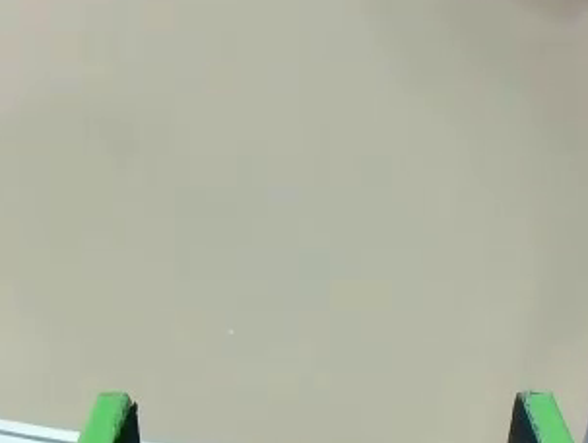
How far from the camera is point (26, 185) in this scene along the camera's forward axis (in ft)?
1.628

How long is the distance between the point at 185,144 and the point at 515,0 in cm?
23.9

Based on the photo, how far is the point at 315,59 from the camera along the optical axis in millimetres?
450

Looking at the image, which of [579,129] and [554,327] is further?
[554,327]

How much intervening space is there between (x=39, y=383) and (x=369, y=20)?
0.377m

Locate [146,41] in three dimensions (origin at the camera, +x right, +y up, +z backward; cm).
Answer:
(-10.0, 12.1, -45.9)

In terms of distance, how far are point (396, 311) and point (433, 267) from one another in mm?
41

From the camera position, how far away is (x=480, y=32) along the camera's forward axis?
432 millimetres

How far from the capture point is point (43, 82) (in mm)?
475

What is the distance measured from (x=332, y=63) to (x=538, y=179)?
15.6 cm

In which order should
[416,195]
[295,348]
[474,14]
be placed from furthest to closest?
[295,348]
[416,195]
[474,14]

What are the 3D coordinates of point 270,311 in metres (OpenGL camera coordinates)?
(-0.017, -0.064, -0.496)

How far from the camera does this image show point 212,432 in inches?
20.75

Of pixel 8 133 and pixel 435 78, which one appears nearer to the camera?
pixel 435 78

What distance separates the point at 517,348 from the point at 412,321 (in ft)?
0.260

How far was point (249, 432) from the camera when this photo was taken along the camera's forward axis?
523mm

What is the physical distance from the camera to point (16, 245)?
50.9 cm

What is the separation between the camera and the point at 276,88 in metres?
0.457

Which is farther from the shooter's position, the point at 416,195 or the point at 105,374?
the point at 105,374

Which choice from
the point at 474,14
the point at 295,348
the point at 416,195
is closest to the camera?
the point at 474,14

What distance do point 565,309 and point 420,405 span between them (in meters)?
0.127

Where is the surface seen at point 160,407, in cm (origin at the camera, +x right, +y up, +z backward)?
(-10.4, -14.3, -52.8)

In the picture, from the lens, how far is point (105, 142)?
481 millimetres
